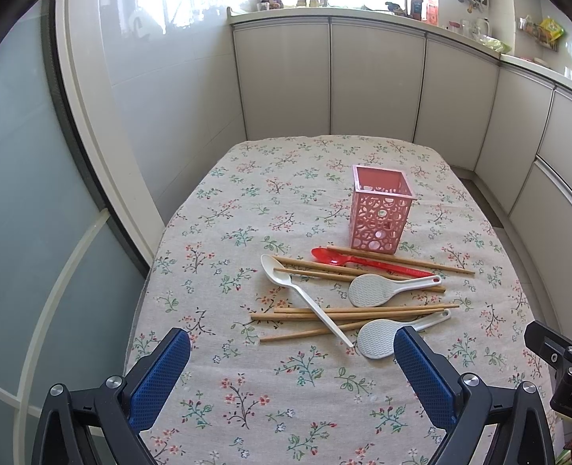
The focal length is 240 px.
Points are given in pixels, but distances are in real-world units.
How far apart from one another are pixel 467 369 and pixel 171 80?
83.7 cm

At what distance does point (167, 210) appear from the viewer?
22.84 inches

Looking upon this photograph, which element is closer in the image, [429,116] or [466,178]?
[429,116]

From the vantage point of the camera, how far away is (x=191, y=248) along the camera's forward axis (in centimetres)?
36.5

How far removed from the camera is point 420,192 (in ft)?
1.48

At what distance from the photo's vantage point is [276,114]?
3.416 ft

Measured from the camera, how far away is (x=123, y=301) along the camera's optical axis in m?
0.29

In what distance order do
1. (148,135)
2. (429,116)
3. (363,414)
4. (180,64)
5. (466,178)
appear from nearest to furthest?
(363,414) < (148,135) < (180,64) < (429,116) < (466,178)

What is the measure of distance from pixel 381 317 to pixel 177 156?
62.3 centimetres

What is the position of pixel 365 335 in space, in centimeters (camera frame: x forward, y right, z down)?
(24.7, 9.0, 11.4)

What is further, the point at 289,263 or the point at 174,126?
the point at 174,126

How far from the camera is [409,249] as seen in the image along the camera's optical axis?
341 mm

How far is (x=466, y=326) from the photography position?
9.37 inches

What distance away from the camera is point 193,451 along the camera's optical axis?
6.27 inches

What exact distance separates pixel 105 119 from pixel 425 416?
512 millimetres

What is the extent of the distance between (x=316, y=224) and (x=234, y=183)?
0.694 feet

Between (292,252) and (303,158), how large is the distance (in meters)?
0.30

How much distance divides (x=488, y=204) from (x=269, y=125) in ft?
3.86

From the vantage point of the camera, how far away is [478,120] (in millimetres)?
821

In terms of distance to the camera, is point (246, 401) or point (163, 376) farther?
point (246, 401)

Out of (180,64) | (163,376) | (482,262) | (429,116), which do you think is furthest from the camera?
(429,116)

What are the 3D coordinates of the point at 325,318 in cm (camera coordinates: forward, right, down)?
(25.5, 4.4, 9.4)

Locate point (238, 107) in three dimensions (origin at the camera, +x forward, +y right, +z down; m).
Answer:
(0.999, -0.219, -0.577)
